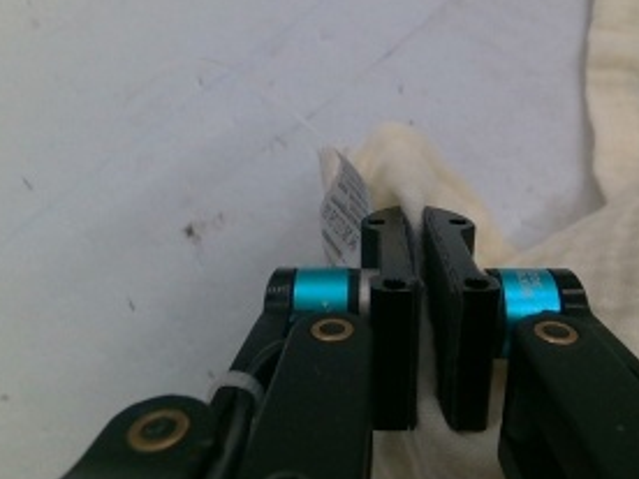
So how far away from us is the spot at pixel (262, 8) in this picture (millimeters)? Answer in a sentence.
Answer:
The depth of the spot at pixel (262, 8) is 197 millimeters.
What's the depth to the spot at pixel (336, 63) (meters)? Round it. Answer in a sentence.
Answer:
The range from the camera to the spot at pixel (336, 63) is 0.18 meters.
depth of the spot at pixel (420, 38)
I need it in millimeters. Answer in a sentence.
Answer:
The spot at pixel (420, 38) is at a depth of 187 millimeters.
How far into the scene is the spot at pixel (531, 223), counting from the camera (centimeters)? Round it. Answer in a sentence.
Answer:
The distance between the lens and the spot at pixel (531, 223) is 15 centimeters.
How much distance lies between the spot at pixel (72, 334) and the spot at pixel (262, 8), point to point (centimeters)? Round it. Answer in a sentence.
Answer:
The 3D distance between the spot at pixel (72, 334) and the spot at pixel (262, 8) comes to 14 centimeters.
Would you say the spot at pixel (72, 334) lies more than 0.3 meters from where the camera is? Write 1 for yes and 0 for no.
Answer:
0
